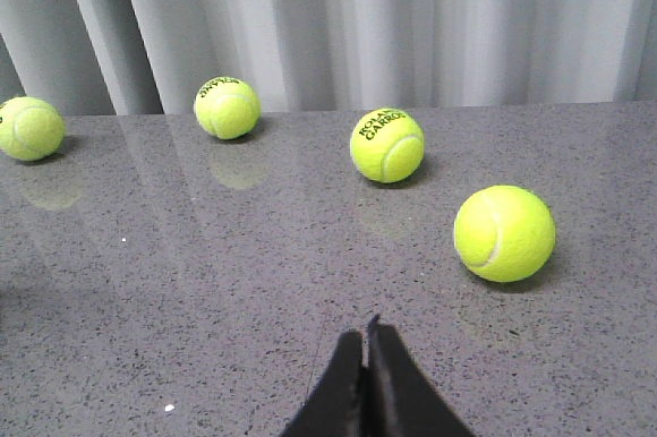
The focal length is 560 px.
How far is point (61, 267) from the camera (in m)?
0.448
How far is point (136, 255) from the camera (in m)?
0.455
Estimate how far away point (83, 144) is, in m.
0.642
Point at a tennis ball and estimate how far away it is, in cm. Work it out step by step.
Pixel: (504, 230)
Opposite edges: (453, 233), (554, 233)
Size in pixels = 554 − 453 = 101 px
Physical size ≈ 6.5 cm
Depth = focal length × physical size / size in pixels = 560 × 6.5 / 101 = 36.0 cm
